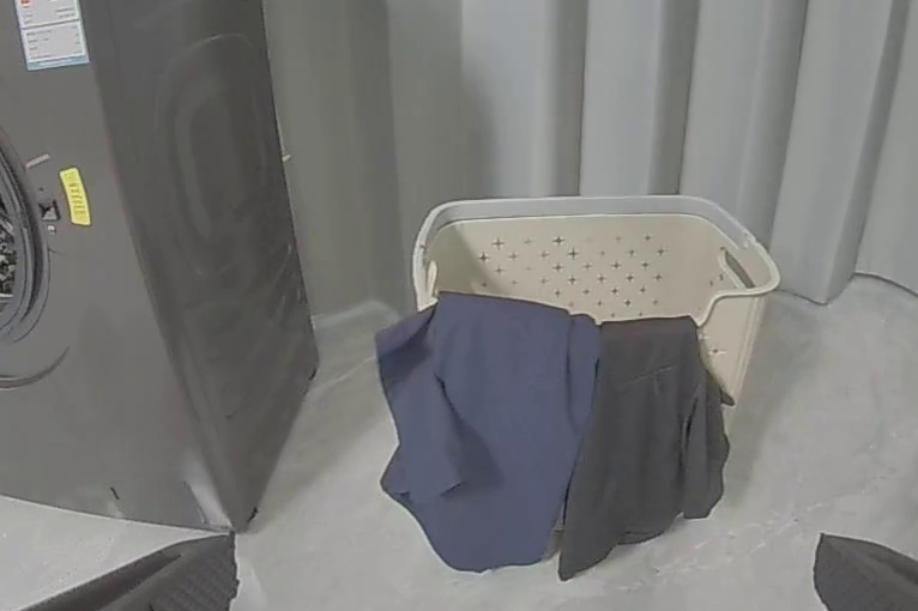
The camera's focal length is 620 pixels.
Query: Estimate how far from the lens the blue garment near 488,381 is. Report lengths in centimeters. A rough figure will do. Say it as you would aloud.
Result: Fifty-seven centimetres.
Query: Which is the more distant of the washing machine near 8,170 and the laundry basket near 608,260?
Result: The laundry basket.
Query: What's the distance between the laundry basket near 608,260 and the blue garment near 488,381 (centimeters)? A rough figure will do. Say it as you would aloud.
Result: Thirty-two centimetres.
Query: Would you mind estimating how wide the blue garment near 488,381 is (centimeters)? A rough figure will do. Say it as you would aloud.
Result: Eighteen centimetres.
